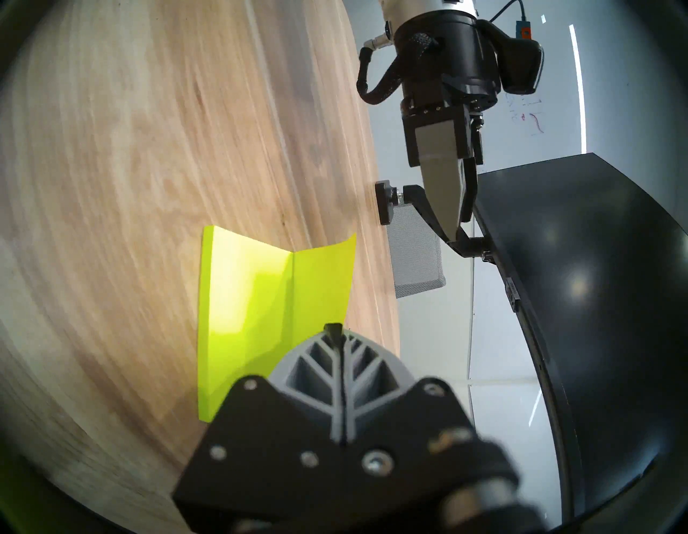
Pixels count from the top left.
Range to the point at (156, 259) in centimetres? Around 8 centimetres
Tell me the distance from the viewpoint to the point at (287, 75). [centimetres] Around 19 centimetres
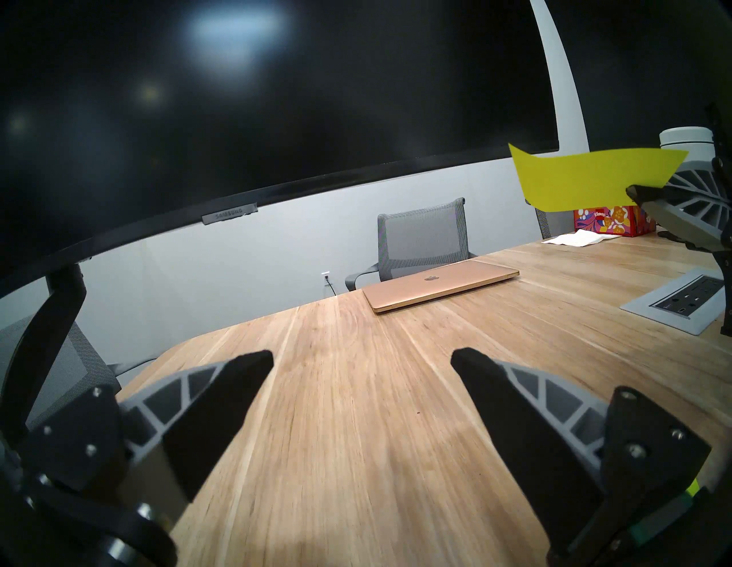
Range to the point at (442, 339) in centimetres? Around 37 centimetres
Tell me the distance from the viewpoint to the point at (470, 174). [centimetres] Around 252 centimetres
